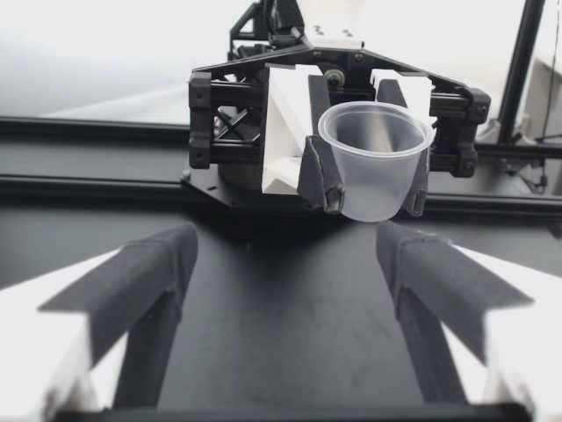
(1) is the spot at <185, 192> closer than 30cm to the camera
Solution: no
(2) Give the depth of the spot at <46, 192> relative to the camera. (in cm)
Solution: 59.4cm
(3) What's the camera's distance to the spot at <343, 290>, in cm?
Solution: 48.2cm
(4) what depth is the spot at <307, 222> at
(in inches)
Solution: 22.7in
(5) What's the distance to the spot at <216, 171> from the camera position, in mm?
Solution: 622mm
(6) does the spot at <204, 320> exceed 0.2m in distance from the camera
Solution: yes
